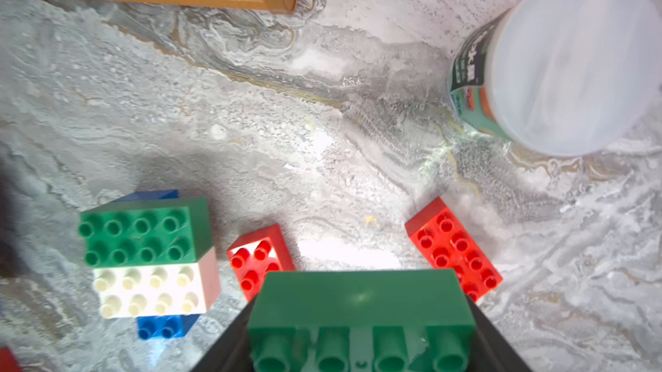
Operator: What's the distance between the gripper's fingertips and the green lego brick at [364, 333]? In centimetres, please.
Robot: 2.4 cm.
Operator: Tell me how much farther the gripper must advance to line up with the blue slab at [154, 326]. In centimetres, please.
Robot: 4.8 cm.
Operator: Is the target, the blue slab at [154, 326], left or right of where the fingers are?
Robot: Left.
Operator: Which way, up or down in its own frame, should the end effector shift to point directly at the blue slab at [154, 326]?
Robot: Down.
